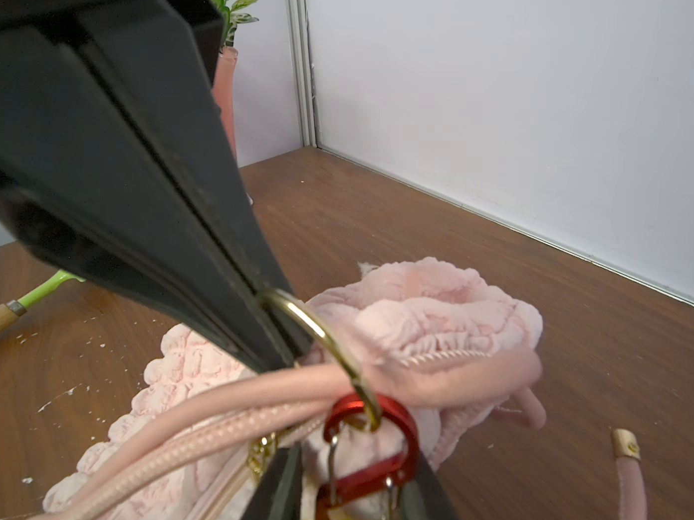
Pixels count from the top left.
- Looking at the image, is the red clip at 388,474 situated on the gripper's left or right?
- For the red clip at 388,474, it's right.
